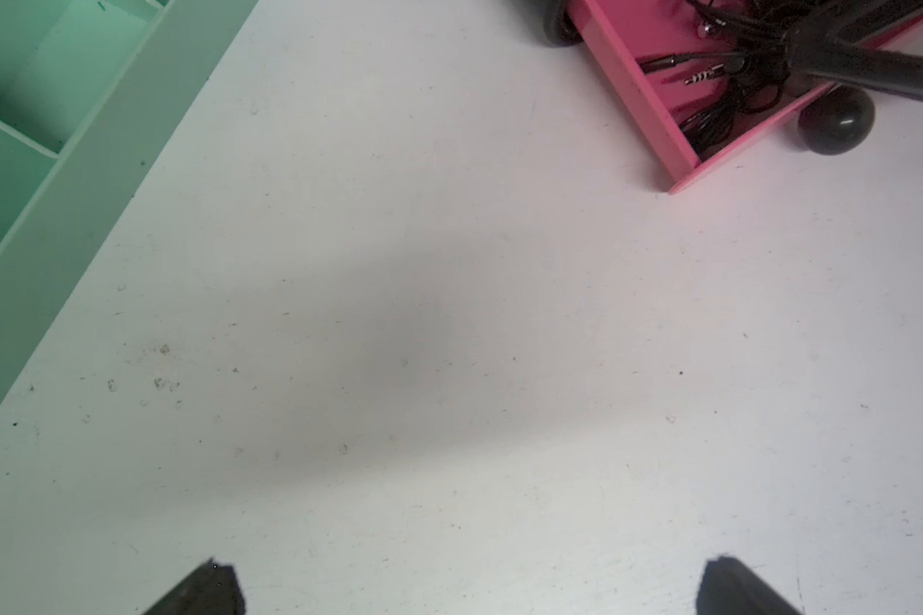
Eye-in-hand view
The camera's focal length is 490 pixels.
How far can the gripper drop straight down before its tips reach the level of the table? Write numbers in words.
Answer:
one hundred thirty millimetres
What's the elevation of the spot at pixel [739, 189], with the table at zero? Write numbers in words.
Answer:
zero millimetres
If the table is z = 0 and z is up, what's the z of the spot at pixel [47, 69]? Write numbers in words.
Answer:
twenty-five millimetres
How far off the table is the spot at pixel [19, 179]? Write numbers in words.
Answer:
thirty-two millimetres
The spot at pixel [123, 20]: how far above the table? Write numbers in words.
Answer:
twenty-six millimetres
